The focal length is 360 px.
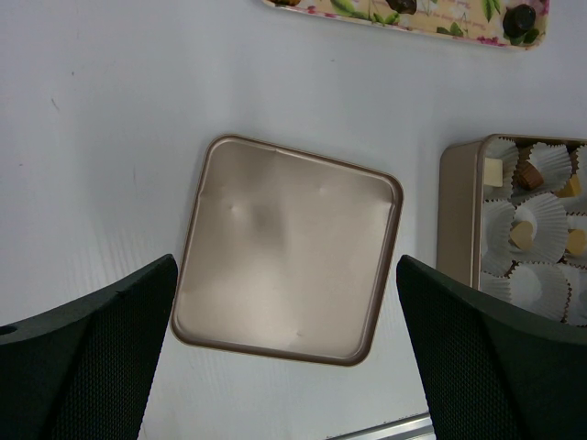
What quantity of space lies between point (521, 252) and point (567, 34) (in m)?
0.238

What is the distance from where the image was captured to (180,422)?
31.8 centimetres

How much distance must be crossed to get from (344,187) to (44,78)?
264 millimetres

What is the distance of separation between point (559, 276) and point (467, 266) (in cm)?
11.5

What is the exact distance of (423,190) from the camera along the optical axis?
354mm

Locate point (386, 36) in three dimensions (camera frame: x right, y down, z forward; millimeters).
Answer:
(87, -176, 339)

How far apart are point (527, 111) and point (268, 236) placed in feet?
0.988

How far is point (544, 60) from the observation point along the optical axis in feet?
1.227

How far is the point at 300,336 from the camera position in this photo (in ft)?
1.102

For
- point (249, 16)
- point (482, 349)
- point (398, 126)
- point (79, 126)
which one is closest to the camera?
point (482, 349)

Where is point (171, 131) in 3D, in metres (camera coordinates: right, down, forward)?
(-0.104, -0.077, 0.305)

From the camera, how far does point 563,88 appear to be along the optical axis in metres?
0.380

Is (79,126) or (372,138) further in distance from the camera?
(372,138)

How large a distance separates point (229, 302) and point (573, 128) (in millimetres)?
405

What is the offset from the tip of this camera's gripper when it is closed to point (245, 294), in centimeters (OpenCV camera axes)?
(-4.1, 4.7, 17.4)

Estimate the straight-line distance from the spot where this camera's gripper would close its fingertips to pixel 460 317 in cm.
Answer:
7.3

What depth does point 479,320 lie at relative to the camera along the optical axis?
0.086 m

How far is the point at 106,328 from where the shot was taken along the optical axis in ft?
0.304

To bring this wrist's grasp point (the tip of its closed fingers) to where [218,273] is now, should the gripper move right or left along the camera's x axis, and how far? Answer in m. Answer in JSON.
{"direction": "left", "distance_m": 0.063}

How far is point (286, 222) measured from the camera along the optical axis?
1.076 feet

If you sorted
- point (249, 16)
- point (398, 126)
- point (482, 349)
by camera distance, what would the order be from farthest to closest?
point (398, 126)
point (249, 16)
point (482, 349)

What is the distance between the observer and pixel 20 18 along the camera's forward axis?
0.913 ft

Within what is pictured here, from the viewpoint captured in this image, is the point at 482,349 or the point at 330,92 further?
the point at 330,92

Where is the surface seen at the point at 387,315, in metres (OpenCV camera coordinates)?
(0.091, 0.092, 0.353)

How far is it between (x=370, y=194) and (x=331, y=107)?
8.9 cm

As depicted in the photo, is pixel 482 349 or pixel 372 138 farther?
pixel 372 138

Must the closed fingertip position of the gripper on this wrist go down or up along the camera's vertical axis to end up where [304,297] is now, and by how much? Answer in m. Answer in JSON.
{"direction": "down", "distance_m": 0.052}
